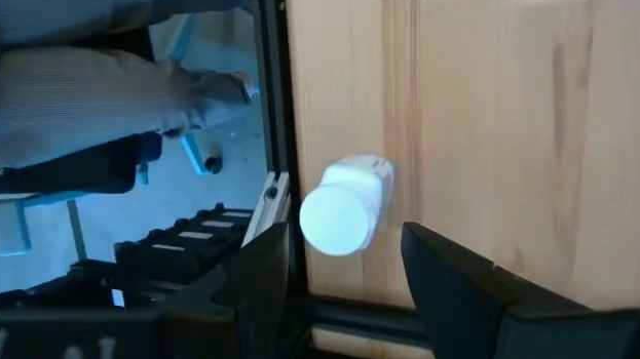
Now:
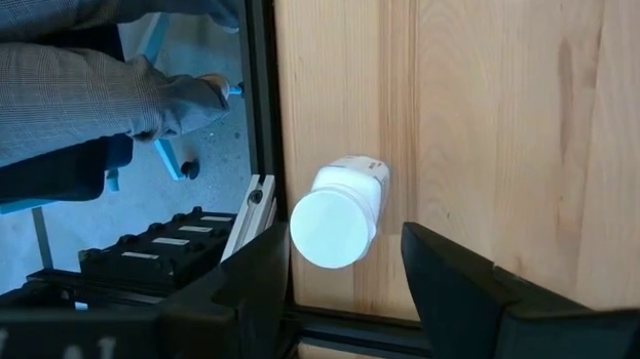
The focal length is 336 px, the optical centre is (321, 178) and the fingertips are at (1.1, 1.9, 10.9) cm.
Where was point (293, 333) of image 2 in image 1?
[306, 320]
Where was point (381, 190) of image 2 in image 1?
[383, 185]
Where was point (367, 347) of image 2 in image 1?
[377, 333]
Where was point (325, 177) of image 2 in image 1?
[331, 174]
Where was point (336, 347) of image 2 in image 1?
[348, 332]
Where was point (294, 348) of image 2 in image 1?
[307, 332]
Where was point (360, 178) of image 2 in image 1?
[363, 175]
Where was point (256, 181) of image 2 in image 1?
[272, 177]
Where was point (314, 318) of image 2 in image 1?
[327, 306]
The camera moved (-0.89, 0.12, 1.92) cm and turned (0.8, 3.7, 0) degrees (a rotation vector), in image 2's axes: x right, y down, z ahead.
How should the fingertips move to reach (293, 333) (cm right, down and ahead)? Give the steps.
In image 1: (306, 320)
Lens distortion: small
With the camera's turn undone = (306, 320) rotated by (-0.8, -3.7, 0) degrees = (284, 326)
Shift in x = 284 - 293 = -9 px, too small to triangulate
Depth: about 25.5 cm
Right of the camera: about -2.2 cm
Down from the camera: about 11.9 cm
Offset = (right, down, depth) - fingertips = (-2.2, 11.9, 25.5) - (1.1, 1.9, 10.9) = (-3.3, 10.0, 14.6) cm
Between the fingers? no
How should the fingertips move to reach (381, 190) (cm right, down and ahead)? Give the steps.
In image 1: (383, 185)
Lens distortion: small
With the camera's turn undone = (383, 185) rotated by (-0.8, -3.7, 0) degrees = (361, 190)
Shift in x = 361 - 381 = -20 px
Pixels from centre = 361 - 321 = 40 px
Depth = (focal length * move right - pixels from centre * move ahead) / shift = (336 * (-0.89) - 40 * 1.92) / (-20) = (-299.04 - 76.8) / (-20) = -375.84 / (-20) = 18.8 cm
Right of the camera = (x - centre x) * depth / focal length = (381 - 321) * 18.8 / 336 = 3.4 cm
Down from the camera = (y - centre y) * depth / focal length = (190 - 178) * 18.8 / 336 = 0.7 cm
Offset = (right, down, depth) - fingertips = (3.4, 0.7, 18.8) - (1.1, 1.9, 10.9) = (2.3, -1.2, 7.9) cm
Between the fingers? no
